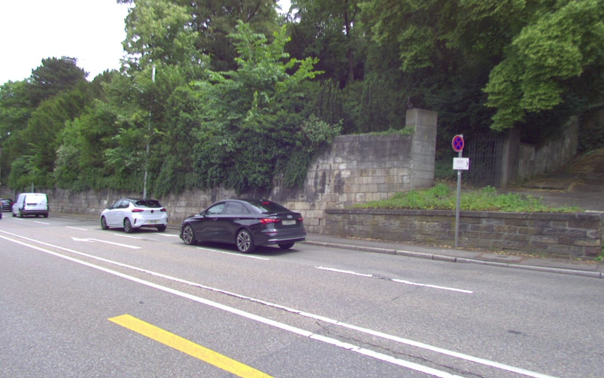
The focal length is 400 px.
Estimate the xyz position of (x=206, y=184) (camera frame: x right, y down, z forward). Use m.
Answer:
(-4.64, -0.22, 19.04)

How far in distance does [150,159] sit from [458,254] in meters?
18.4

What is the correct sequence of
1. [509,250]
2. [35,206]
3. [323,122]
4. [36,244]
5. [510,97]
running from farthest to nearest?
1. [35,206]
2. [323,122]
3. [510,97]
4. [36,244]
5. [509,250]

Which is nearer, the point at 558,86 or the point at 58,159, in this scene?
the point at 558,86

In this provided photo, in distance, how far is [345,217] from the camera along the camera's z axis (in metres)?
13.5

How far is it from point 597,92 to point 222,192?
1798 centimetres

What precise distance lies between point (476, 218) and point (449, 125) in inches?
320

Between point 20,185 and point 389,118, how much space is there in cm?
5378

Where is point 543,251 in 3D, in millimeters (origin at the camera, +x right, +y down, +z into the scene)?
(5672, 1428, 9710)

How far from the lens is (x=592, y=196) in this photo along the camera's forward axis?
13.8 metres

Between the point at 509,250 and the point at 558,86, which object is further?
the point at 558,86

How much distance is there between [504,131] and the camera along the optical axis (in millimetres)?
15926

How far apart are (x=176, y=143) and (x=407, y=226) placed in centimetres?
1341

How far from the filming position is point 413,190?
45.1 ft

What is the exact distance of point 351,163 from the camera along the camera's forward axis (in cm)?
1381

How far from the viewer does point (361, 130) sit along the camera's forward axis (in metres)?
14.8

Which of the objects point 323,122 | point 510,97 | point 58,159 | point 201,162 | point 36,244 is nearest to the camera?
point 36,244

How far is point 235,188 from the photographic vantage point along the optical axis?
17491mm

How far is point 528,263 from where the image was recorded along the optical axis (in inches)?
348

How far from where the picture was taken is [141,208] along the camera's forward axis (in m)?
15.7

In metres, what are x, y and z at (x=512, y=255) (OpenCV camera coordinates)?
(4.86, 1.49, 9.54)

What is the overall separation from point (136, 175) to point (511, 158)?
1985 cm
